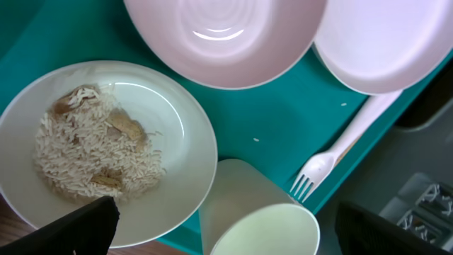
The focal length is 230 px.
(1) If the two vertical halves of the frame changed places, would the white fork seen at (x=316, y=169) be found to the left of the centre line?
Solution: yes
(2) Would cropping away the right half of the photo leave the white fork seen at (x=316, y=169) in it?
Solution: no
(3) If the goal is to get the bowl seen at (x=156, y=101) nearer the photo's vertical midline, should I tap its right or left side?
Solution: left
